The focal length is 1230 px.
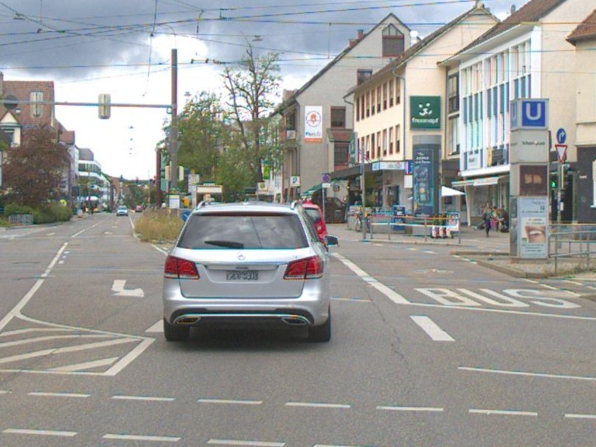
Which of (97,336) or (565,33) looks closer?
(97,336)

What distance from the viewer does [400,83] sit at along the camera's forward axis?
78864 mm

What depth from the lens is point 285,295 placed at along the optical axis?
1221cm

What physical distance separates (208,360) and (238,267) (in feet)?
3.20

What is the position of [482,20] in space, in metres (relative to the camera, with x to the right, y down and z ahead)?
(11.77, -12.40, 78.03)

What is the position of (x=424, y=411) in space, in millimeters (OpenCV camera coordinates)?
(923, 1319, 9028)

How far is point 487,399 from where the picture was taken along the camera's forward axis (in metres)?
9.64

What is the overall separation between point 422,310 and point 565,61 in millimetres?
46023

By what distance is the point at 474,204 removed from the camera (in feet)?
244

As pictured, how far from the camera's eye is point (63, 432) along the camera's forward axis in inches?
320

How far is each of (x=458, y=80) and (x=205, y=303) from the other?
65.1m

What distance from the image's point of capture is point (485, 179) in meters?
66.9

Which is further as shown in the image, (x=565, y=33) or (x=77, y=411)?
(x=565, y=33)

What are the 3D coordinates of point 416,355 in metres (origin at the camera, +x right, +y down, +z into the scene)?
(1.17, 1.24, 12.18)

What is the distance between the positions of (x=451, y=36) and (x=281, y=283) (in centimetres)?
6738

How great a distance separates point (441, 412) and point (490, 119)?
2423 inches

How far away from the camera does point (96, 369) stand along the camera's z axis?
37.0 ft

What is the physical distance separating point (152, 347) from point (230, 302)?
1.12 metres

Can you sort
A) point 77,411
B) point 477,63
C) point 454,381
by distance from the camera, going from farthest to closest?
point 477,63 > point 454,381 > point 77,411

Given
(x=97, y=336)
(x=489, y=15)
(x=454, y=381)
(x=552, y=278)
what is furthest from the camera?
(x=489, y=15)

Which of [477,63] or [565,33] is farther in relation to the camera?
[477,63]

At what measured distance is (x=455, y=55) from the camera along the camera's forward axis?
2878 inches

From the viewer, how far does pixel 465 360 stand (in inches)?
470
